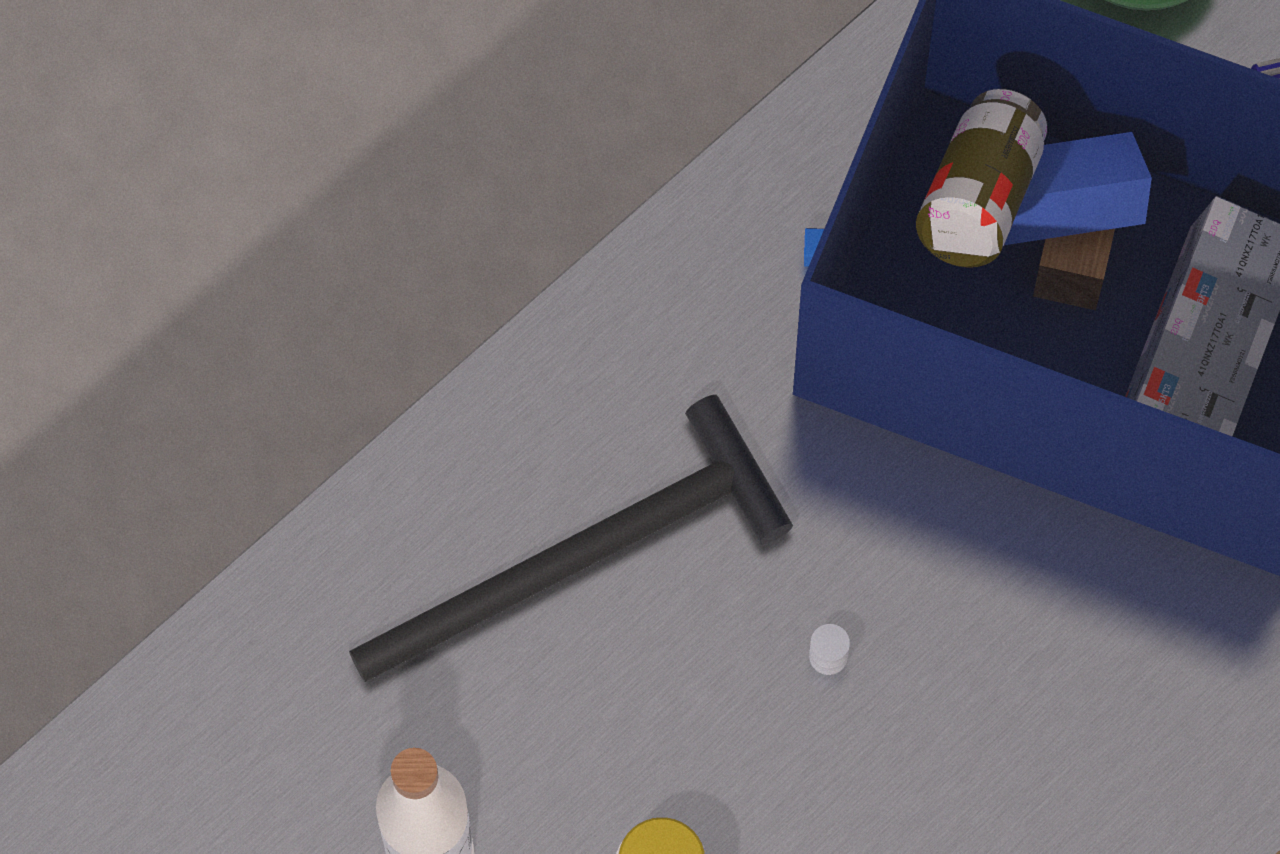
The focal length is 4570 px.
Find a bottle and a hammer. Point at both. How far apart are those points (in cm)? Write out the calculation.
Bottle: at (423, 808), depth ≈ 297.7 cm
Hammer: at (597, 542), depth ≈ 321.0 cm
Offset in the image plane ≈ 20.1 cm
Depth offset = 321.0 - 297.7 = 23.3 cm
Total distance = sqrt(offset in the image plane^2 + depth offset^2) = sqrt(20.1^2 + 23.3^2) = 30.8 cm
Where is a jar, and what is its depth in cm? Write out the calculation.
Pixel: (982, 179)
Edge pixels: (943, 160), (1023, 195)
Size in pixels = sqrt((1023 - 943)^2 + (195 - 160)^2) = 87 px
Real size ≈ 6.0 cm
Distance = focal length * real size / size in pixels = 4570 * 6.0 / 87 = 315.2 cm
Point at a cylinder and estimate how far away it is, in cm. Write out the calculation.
Pixel: (829, 649)
Edge pixels: (826, 674), (832, 624)
Size in pixels = sqrt((832 - 826)^2 + (674 - 624)^2) = 50 px
Real size ≈ 3.6 cm
Distance = focal length * real size / size in pixels = 4570 * 3.6 / 50 = 329.0 cm
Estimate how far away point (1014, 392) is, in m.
3.095
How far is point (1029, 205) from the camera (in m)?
3.189
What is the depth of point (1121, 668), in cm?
320.3
